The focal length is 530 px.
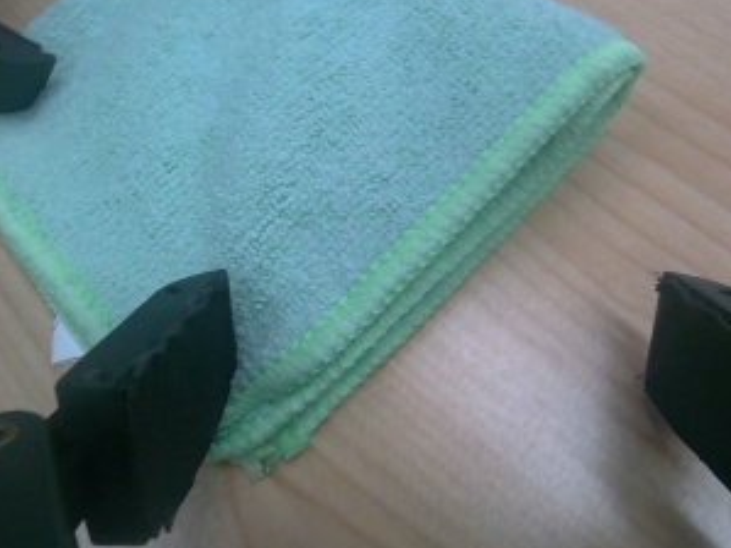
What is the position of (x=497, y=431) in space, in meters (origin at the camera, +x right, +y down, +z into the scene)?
(0.025, 0.030, 0.100)

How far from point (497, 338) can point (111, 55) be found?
4.23 inches

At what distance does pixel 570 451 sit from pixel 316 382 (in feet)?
0.162

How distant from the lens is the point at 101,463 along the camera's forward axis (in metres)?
0.064

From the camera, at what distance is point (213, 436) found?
84 mm

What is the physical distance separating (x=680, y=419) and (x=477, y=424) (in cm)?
3.5

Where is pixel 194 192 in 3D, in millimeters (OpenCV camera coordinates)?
(-32, -16, 102)

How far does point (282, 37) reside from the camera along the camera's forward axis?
112 mm

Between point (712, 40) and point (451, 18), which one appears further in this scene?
point (712, 40)

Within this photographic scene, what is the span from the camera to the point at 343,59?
0.342ft

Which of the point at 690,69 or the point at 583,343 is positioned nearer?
the point at 583,343

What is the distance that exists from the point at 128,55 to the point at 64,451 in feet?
0.308

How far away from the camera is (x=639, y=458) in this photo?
9.5 centimetres

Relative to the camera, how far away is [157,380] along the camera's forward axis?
6.7cm

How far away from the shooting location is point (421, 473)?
9.9cm

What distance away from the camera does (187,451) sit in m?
0.075
